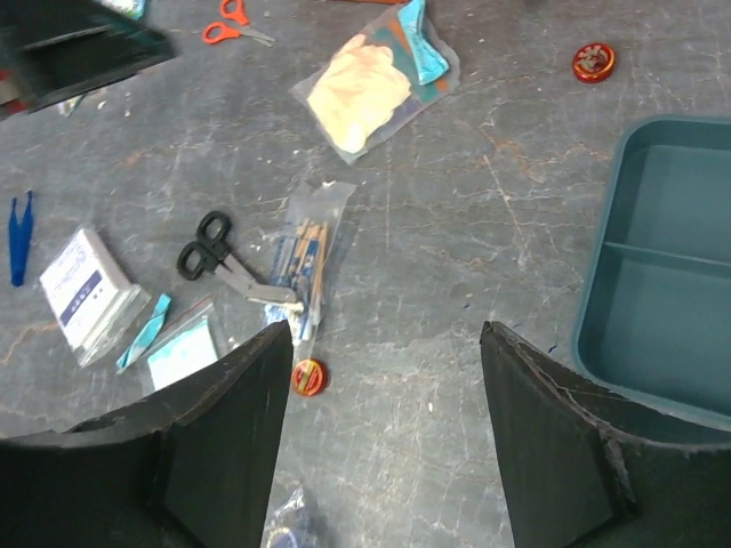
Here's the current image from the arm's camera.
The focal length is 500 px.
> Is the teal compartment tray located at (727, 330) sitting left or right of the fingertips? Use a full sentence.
Relative to the end effector, the teal compartment tray located at (727, 330) falls on the right.
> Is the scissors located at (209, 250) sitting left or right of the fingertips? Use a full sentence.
Relative to the end effector, the scissors located at (209, 250) falls on the left.
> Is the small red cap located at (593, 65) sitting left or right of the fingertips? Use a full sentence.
Relative to the end effector, the small red cap located at (593, 65) falls on the right.
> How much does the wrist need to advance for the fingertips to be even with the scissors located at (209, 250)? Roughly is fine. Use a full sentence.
For the fingertips to be even with the scissors located at (209, 250), the arm must advance 19cm.
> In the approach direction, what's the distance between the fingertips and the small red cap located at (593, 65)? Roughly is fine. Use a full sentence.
The approach depth from the fingertips to the small red cap located at (593, 65) is about 22cm.
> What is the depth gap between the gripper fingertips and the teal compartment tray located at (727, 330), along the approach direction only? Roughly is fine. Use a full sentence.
Along the tool axis, the teal compartment tray located at (727, 330) sits beyond the tool tip by 6cm.
